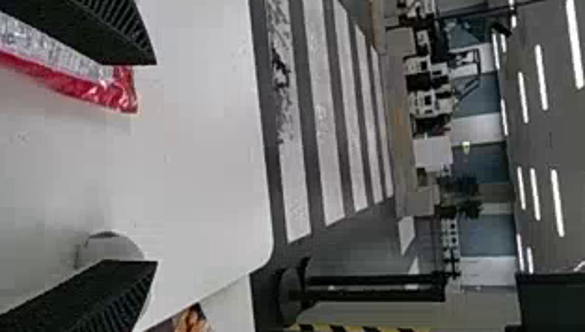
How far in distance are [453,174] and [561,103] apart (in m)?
7.468

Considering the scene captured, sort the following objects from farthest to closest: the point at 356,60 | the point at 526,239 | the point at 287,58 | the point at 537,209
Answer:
the point at 526,239
the point at 537,209
the point at 356,60
the point at 287,58

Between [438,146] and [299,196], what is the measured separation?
6531mm

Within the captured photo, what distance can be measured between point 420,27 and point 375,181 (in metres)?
4.706

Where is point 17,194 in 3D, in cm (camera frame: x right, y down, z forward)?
(-19.3, 2.0, 28.4)

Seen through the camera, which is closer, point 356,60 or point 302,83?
point 302,83

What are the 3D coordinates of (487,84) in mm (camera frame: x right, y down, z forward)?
(6569, -2743, 13493)

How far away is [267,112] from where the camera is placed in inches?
95.58

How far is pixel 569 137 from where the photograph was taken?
6.274 metres

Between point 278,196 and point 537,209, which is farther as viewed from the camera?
point 537,209

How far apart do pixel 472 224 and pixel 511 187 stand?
1.731 metres

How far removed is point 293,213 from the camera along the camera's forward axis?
2.634 metres

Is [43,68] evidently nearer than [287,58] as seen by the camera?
Yes

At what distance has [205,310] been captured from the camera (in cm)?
52.5

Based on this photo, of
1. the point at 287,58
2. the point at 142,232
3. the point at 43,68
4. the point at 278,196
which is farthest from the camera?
the point at 287,58

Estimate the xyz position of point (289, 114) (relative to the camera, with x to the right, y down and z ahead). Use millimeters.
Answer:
(-19, -347, 2733)

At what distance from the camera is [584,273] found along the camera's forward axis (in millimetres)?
1276

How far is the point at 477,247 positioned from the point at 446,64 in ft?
22.173

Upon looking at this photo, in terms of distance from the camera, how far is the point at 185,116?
46.5cm

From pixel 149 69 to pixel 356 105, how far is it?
432.0 cm

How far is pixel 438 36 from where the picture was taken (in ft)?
30.052

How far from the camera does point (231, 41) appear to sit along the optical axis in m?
0.577

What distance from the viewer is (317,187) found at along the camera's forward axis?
10.225ft
